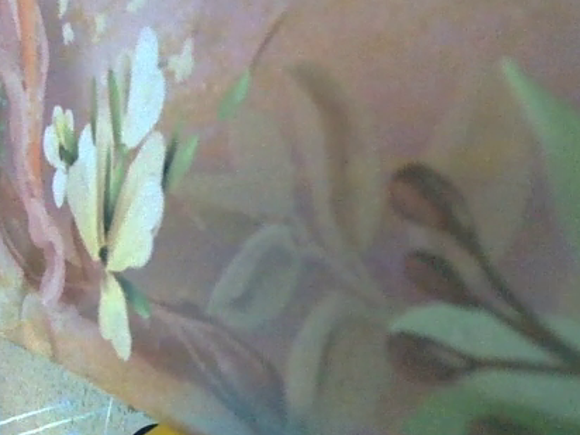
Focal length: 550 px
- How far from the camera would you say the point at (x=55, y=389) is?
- Approximately 36.7 centimeters.
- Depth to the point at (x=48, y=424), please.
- Estimated at 38.7 centimeters.
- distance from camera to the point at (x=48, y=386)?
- Looks like 38.0 centimeters.
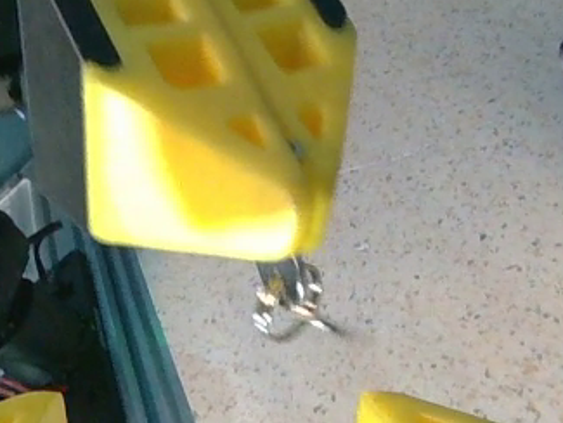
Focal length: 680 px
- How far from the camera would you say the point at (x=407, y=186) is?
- Approximately 41.9 centimeters.
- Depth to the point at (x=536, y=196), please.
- Estimated at 36.8 centimeters.
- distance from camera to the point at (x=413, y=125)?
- Looks like 44.6 centimeters.
